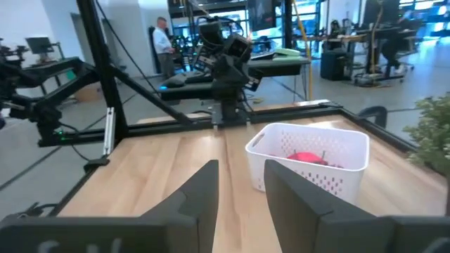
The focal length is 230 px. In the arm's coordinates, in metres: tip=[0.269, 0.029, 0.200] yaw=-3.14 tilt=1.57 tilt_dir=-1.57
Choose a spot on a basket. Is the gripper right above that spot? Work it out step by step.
Basket: pixel (283, 139)
Where the gripper would land: below the image
Error right in the image ~ 0.105 m
Error up in the image ~ 0.374 m
Image right, in the arm's axes = (cos(yaw), sin(yaw)) = (cos(-3.14), sin(-3.14)) = (-1.000, -0.002)
Image up, in the arm's axes = (-sin(yaw), cos(yaw)) = (0.002, -1.000)
Move = error right * image right + error up * image up = 0.105 * (-1.000, -0.002) + 0.374 * (0.002, -1.000) = (-0.104, -0.374) m
New position = tip + move = (0.269, 0.029) + (-0.104, -0.374) = (0.165, -0.345) m
Distance to move = sqrt((-0.104)**2 + (-0.374)**2) = 0.388 m
Lined up (within 0.02 m)? 0.388 >= 0.02, so no
